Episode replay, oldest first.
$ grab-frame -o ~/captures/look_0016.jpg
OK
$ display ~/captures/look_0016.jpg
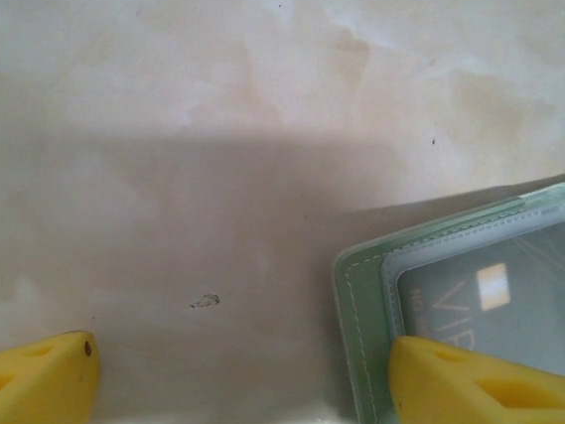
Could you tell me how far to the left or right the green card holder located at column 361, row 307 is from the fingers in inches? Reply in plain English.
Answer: My estimate is 1 in right.
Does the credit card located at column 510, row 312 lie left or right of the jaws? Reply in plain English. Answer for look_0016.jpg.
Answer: Easy: right.
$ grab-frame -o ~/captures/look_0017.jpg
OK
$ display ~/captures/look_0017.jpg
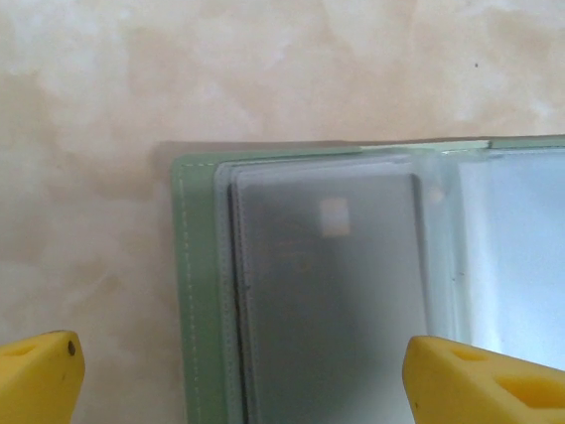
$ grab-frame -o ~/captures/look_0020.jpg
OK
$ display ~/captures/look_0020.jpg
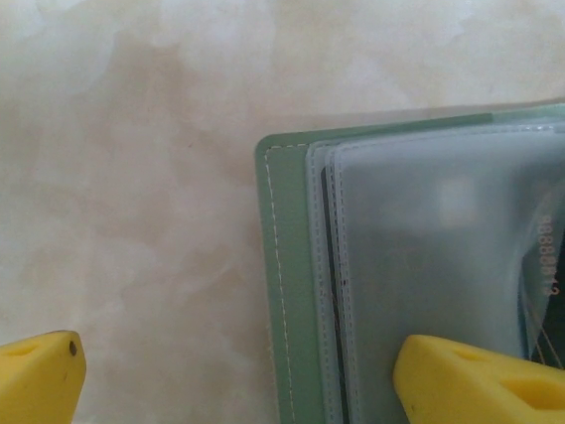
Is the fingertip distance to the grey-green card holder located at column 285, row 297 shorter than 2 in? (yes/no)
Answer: Yes.
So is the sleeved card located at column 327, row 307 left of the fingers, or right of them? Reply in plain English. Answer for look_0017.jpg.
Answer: From what I can see, right.
